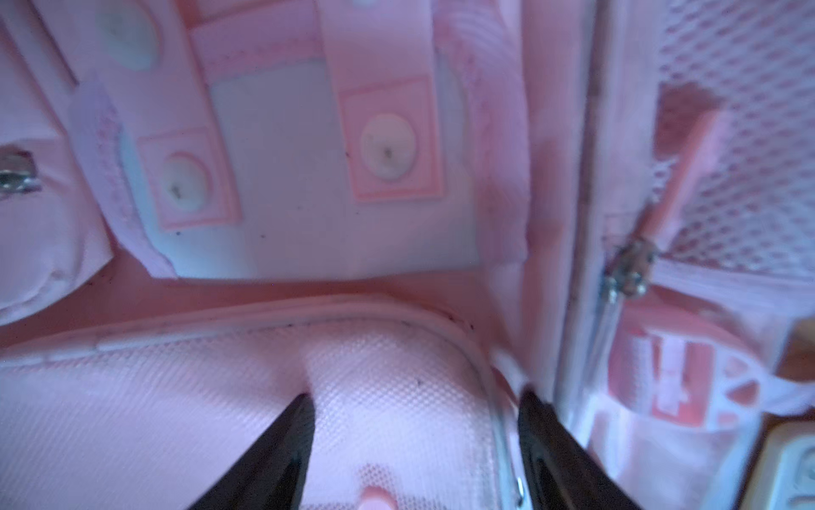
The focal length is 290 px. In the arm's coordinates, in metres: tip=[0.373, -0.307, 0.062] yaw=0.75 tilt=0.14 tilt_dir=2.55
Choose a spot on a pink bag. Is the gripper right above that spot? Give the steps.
Pink bag: at (400, 168)
Where the gripper would land: (411, 410)
Offset right in the picture ≈ -0.002 m
Offset up in the picture ≈ 0.073 m
Picture right, in the arm's axes = (cos(yaw), sin(yaw)) = (cos(0.75), sin(0.75)) = (0.732, 0.682)
Picture up, in the arm's axes = (-sin(yaw), cos(yaw)) = (-0.682, 0.732)
Move = offset right × picture right + offset up × picture up = -0.002 × (0.732, 0.682) + 0.073 × (-0.682, 0.732) = (-0.051, 0.052) m
Target = tip + move = (0.373, -0.307) + (-0.051, 0.052) = (0.322, -0.255) m
Length of the move = √((-0.051)² + 0.052²) = 0.073 m
Lined up (within 0.02 m)? 0.073 ≥ 0.02, so no
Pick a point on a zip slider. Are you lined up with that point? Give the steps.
Zip slider: at (626, 279)
Where the gripper would land: (411, 410)
Offset right in the picture ≈ 0.054 m
Offset up in the picture ≈ 0.048 m
Picture right, in the arm's axes = (cos(yaw), sin(yaw)) = (cos(0.75), sin(0.75)) = (0.732, 0.682)
Picture up, in the arm's axes = (-sin(yaw), cos(yaw)) = (-0.682, 0.732)
Move = offset right × picture right + offset up × picture up = 0.054 × (0.732, 0.682) + 0.048 × (-0.682, 0.732) = (0.007, 0.072) m
Target = tip + move = (0.373, -0.307) + (0.007, 0.072) = (0.380, -0.235) m
Length of the move = √(0.007² + 0.072²) = 0.072 m
Lined up (within 0.02 m)? 0.072 ≥ 0.02, so no
